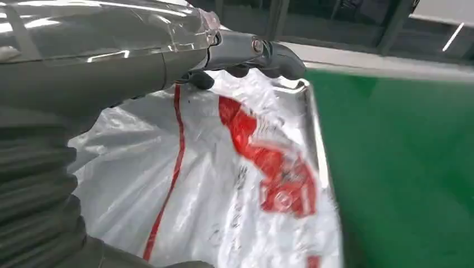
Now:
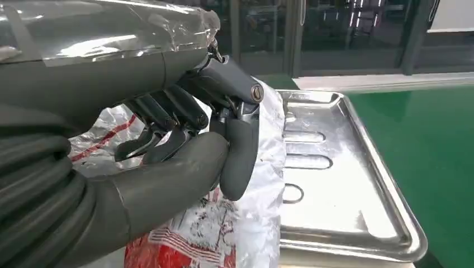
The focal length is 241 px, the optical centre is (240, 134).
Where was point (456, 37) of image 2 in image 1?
[433, 26]
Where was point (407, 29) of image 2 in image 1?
[392, 10]
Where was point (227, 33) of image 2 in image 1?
out of view
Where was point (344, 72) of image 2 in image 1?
[324, 43]
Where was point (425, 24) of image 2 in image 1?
[409, 7]
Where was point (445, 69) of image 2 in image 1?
[416, 56]
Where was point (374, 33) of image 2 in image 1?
[362, 6]
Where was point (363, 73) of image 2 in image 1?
[342, 48]
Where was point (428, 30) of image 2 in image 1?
[410, 14]
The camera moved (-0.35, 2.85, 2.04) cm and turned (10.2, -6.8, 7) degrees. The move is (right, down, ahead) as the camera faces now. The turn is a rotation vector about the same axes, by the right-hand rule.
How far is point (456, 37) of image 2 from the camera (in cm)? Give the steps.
In image 1: (433, 26)
Lens distortion: small
With the camera's turn undone = (433, 26) rotated by (-10.2, 6.8, -7) degrees = (455, 41)
Shift in y = 41 - 37 = 4 px, too small to triangulate
Depth ≈ 258.7 cm
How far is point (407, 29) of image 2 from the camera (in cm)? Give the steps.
In image 1: (392, 10)
Lens distortion: small
With the camera's turn undone = (392, 10) rotated by (-10.2, 6.8, -7) degrees = (406, 34)
Shift in y = 34 - 29 = 5 px, too small to triangulate
Depth ≈ 256.6 cm
